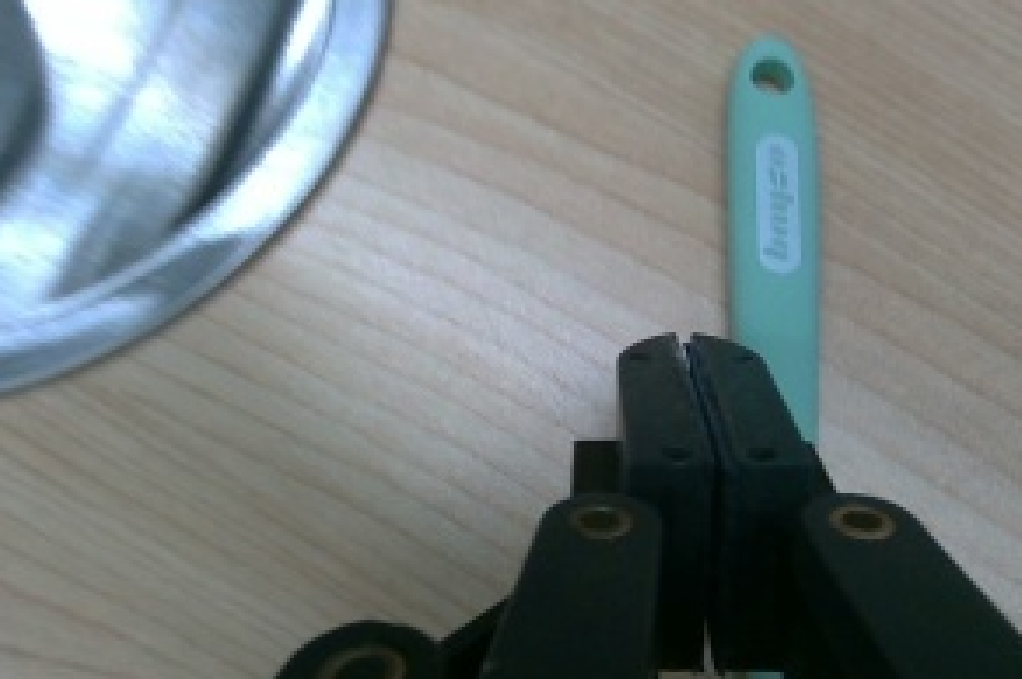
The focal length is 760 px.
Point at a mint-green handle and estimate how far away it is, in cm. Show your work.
Pixel: (771, 103)
Opposite edges: (733, 238), (817, 238)
Apparent size = 817 - 733 = 84 px
Actual size: about 1.4 cm
Distance from the camera = focal length * actual size / apparent size = 760 * 1.4 / 84 = 12.7 cm
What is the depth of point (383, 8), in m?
0.136
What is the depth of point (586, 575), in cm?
6.3
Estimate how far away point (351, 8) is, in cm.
13.5
